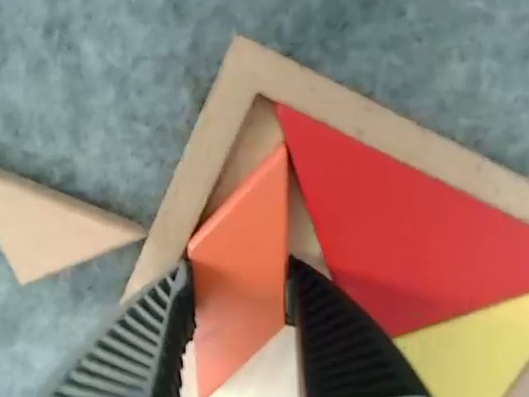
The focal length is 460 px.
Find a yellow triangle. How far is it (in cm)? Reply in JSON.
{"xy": [471, 352], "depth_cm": 13.9}
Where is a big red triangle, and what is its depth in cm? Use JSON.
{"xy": [410, 230], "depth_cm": 12.5}
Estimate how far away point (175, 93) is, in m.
0.12
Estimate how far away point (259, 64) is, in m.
0.11
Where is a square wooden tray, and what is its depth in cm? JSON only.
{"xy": [203, 161], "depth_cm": 11.7}
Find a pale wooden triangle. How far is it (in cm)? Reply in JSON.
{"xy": [33, 224], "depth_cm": 11.8}
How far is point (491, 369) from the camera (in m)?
0.14
